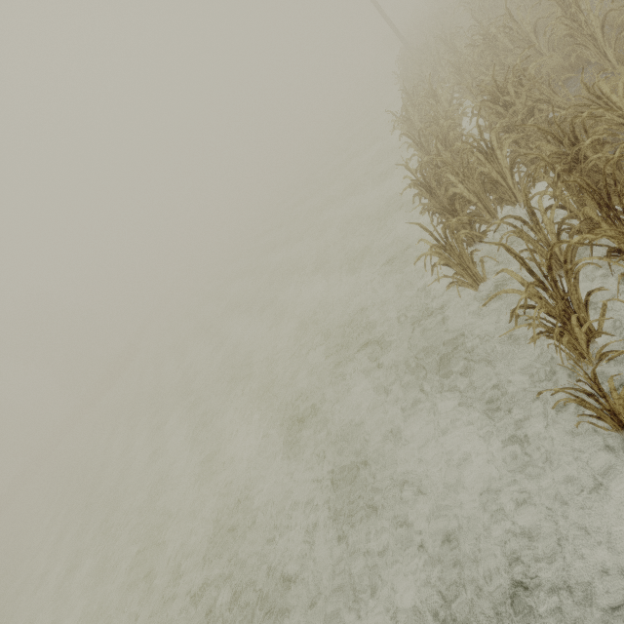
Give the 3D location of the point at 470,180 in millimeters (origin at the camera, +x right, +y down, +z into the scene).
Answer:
(2726, -2256, 5367)

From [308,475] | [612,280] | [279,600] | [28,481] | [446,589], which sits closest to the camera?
[446,589]

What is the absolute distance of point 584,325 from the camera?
296 centimetres

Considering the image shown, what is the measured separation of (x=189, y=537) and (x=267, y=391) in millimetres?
3891

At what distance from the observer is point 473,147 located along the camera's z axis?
17.1 ft

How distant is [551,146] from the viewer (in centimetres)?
389

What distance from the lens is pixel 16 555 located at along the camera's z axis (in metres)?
20.9

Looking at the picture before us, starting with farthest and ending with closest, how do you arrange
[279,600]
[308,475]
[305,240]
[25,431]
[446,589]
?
[25,431] > [305,240] > [308,475] > [279,600] > [446,589]

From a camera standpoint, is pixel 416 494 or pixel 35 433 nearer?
pixel 416 494

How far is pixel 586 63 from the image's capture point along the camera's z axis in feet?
20.4

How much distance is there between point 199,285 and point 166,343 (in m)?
14.1

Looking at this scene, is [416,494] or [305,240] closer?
[416,494]

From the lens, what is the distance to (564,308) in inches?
123

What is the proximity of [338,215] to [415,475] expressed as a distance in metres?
12.4

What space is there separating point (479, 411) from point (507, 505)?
1118 millimetres

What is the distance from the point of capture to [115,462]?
17.4 metres

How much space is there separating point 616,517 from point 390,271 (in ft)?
20.1

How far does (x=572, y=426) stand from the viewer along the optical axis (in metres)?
3.32

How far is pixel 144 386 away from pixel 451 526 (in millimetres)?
26447

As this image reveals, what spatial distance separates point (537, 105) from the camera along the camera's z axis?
545 cm

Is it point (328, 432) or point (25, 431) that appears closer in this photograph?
point (328, 432)

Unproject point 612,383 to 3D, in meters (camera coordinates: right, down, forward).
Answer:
(2.37, 0.56, 2.46)
